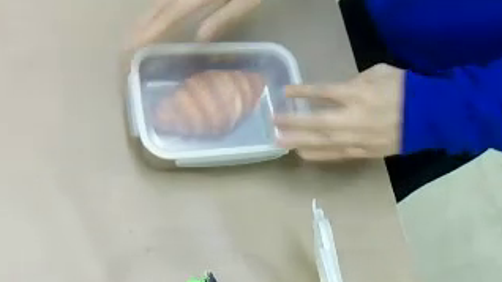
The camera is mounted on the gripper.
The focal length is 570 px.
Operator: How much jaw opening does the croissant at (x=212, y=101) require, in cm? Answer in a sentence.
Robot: The croissant at (x=212, y=101) is approximately 7.1 cm in width.
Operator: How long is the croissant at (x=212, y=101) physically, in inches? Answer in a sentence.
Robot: The true length of the croissant at (x=212, y=101), not its pixel size, is 4.3 in.
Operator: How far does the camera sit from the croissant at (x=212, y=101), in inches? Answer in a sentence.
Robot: Seen from the camera, the croissant at (x=212, y=101) lies at a depth of 24.1 in.
